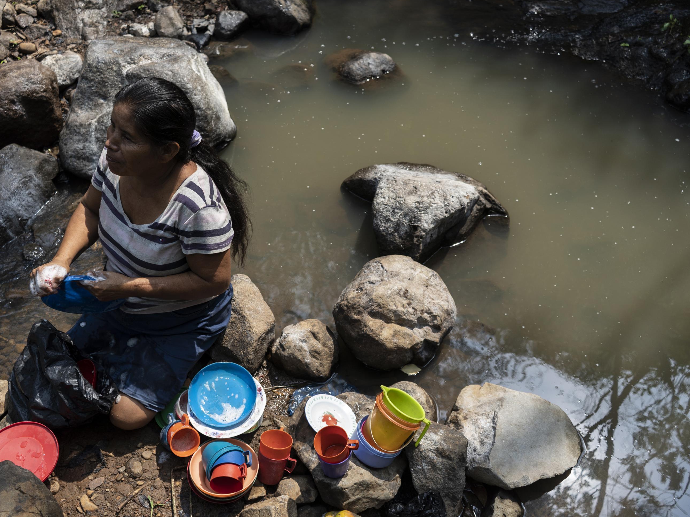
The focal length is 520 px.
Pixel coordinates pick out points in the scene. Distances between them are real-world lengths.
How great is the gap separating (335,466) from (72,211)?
3.23m

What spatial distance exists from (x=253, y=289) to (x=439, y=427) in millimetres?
1506

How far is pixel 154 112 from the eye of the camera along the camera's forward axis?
84.9 inches

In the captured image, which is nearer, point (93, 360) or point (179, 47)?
point (93, 360)

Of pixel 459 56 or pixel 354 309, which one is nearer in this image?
pixel 354 309

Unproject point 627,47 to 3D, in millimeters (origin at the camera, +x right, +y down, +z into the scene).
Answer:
(3362, -2520, 6282)

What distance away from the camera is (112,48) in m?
4.94

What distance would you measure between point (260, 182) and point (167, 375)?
2.35 meters

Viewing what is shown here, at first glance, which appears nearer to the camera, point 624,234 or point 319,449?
point 319,449

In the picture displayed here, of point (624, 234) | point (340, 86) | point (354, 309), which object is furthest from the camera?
point (340, 86)

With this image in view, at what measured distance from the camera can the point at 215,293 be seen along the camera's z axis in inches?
105

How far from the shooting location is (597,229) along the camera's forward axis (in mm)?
4556

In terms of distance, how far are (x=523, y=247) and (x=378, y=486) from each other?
249 centimetres

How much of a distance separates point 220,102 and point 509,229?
9.62 feet

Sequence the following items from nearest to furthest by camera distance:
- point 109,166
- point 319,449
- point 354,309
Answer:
point 109,166 < point 319,449 < point 354,309

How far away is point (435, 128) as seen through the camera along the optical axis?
211 inches

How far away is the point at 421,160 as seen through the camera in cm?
508

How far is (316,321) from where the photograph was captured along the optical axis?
3545 mm

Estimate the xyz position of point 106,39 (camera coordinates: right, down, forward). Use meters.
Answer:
(-2.38, -2.19, 5.18)

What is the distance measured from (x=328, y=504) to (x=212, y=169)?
6.15 ft

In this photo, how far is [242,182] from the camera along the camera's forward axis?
9.91ft

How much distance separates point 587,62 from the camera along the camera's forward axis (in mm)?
6204

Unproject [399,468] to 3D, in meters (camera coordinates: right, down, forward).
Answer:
(0.30, 1.15, 2.86)
